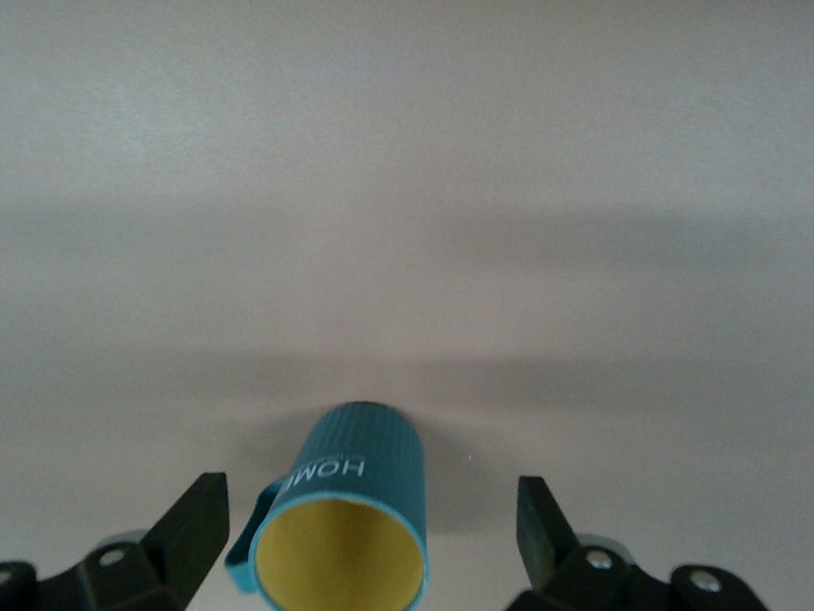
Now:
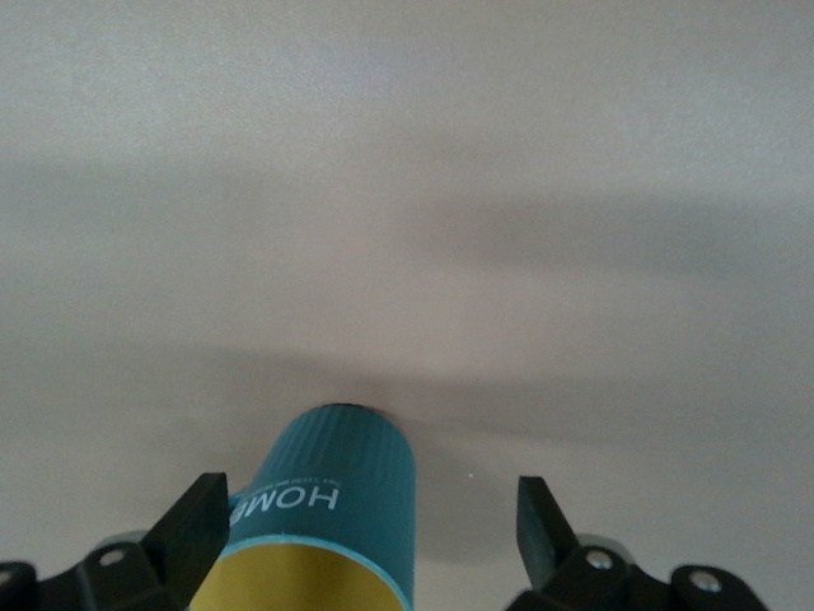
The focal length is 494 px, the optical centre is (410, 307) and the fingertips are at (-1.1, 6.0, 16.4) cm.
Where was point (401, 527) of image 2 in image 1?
[414, 491]
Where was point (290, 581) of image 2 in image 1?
[333, 533]
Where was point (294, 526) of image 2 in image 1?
[334, 487]
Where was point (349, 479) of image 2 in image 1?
[371, 455]
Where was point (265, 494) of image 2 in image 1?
[307, 468]
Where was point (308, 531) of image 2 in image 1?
[345, 489]
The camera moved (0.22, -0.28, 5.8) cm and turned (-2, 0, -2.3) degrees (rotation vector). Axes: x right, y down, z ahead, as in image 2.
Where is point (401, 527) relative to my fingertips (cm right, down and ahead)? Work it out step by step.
In image 1: (414, 491)
Lens distortion: small
Without the rotation = (414, 491) rotated by (2, 0, 2.3) degrees = (407, 472)
Shift in y = 472 - 527 = -55 px
Pixels from centre = 472 - 307 = 165 px
Depth = (focal length * move down - pixels from centre * move ahead) / shift = (494 * (-0.28) - 165 * 5.8) / (-55) = (-138.32 - 957) / (-55) = -1095.32 / (-55) = 19.9 cm
Right of the camera = (x - centre x) * depth / focal length = (401 - 410) * 19.9 / 494 = -0.4 cm
Down from the camera = (y - centre y) * depth / focal length = (527 - 307) * 19.9 / 494 = 8.9 cm
Offset = (right, down, depth) - fingertips = (-0.4, 8.9, 19.9) - (-1.1, 6.0, 16.4) = (0.7, 2.9, 3.5) cm
Between the fingers? no
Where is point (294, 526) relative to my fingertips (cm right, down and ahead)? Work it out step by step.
In image 1: (334, 487)
Lens distortion: small
Without the rotation = (334, 487) rotated by (2, 0, 2.3) degrees = (328, 465)
Shift in y = 465 - 526 = -61 px
Pixels from centre = 465 - 307 = 158 px
Depth = (focal length * move down - pixels from centre * move ahead) / shift = (494 * (-0.28) - 158 * 5.8) / (-61) = (-138.32 - 916.4) / (-61) = -1054.72 / (-61) = 17.3 cm
Right of the camera = (x - centre x) * depth / focal length = (294 - 410) * 17.3 / 494 = -4.1 cm
Down from the camera = (y - centre y) * depth / focal length = (526 - 307) * 17.3 / 494 = 7.7 cm
Offset = (right, down, depth) - fingertips = (-4.1, 7.7, 17.3) - (-1.1, 6.0, 16.4) = (-3.0, 1.7, 0.9) cm
Between the fingers? maybe
